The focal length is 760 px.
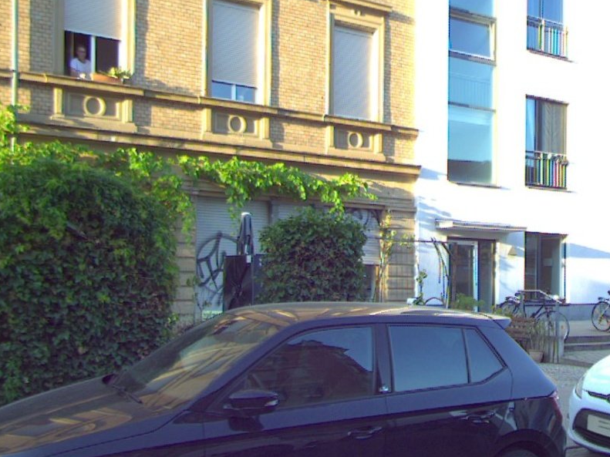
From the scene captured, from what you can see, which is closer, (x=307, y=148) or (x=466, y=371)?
(x=466, y=371)

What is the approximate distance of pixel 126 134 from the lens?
15.2 m

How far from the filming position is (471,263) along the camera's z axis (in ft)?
63.0

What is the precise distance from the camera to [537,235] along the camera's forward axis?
23425mm

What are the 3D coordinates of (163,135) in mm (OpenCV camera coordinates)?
(-2748, -1748, 15472)

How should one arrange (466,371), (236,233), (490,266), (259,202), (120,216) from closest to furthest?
(466,371), (120,216), (236,233), (259,202), (490,266)

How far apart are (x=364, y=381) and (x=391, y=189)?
1396cm

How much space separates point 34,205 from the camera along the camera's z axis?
761 cm

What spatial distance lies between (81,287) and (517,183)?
14521 mm

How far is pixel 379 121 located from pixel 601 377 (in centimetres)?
1209

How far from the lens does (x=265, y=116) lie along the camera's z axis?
1675cm

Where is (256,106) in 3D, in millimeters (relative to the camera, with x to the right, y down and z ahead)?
(-997, -2492, 16598)

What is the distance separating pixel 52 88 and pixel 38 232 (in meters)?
7.78

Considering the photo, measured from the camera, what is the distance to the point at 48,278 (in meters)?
7.79

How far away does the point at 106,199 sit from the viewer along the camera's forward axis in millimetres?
7995

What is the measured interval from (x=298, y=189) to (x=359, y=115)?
2641 millimetres

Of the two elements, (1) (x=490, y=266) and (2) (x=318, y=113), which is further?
(1) (x=490, y=266)

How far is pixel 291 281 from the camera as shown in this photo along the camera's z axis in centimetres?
913

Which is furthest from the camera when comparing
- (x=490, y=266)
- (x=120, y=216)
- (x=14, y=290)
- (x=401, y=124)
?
(x=490, y=266)

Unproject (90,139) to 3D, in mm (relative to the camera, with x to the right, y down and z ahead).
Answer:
(-4034, -1611, 15018)

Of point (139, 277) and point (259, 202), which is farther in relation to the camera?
point (259, 202)

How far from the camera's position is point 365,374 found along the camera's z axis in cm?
434

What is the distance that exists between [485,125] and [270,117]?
6508mm
